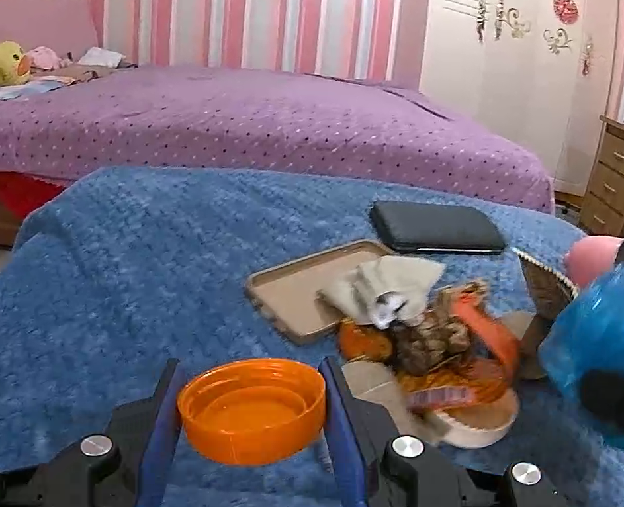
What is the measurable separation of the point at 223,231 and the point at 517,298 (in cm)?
28.6

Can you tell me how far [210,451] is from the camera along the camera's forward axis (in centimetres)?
8.8

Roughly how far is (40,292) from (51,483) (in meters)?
0.247

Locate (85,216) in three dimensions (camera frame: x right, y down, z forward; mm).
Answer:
(-213, -37, 345)

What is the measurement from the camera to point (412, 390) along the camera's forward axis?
228 mm

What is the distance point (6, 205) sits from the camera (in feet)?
3.146

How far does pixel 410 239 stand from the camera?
0.394 m

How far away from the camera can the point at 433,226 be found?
0.421 m

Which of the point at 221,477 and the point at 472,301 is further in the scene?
the point at 472,301

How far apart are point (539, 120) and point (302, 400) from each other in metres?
2.878

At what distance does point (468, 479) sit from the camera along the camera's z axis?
0.232ft

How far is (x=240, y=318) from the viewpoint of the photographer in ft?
0.892

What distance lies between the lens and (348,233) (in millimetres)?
402

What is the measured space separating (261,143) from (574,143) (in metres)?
2.520

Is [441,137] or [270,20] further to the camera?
[270,20]

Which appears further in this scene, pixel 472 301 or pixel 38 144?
pixel 38 144

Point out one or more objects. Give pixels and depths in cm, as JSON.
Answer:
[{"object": "tan tray", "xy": [297, 292], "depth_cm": 30.8}, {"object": "blue blanket", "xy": [118, 312], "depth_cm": 25.1}, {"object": "orange plastic lid", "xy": [252, 416], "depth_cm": 10.2}, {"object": "black case", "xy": [436, 236], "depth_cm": 40.6}, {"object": "purple bed", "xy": [237, 127], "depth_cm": 97.3}]

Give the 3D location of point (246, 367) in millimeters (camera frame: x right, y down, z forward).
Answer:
(-19, 33, 114)
